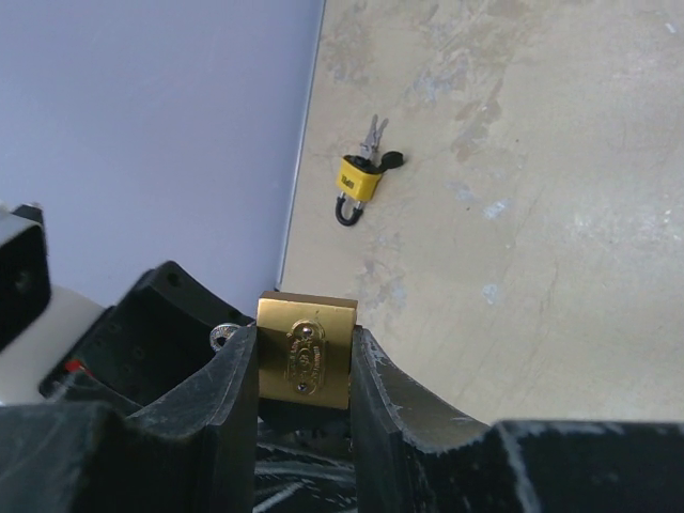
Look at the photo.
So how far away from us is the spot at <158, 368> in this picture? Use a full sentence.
The z-distance from the camera to the spot at <158, 368> is 7.5 inches.

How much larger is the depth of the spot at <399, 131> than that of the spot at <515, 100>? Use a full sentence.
Relative to the camera, the spot at <399, 131> is deeper than the spot at <515, 100> by 4.2 inches.

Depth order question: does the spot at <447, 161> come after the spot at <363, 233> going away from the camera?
No

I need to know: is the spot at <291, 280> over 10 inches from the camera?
Yes

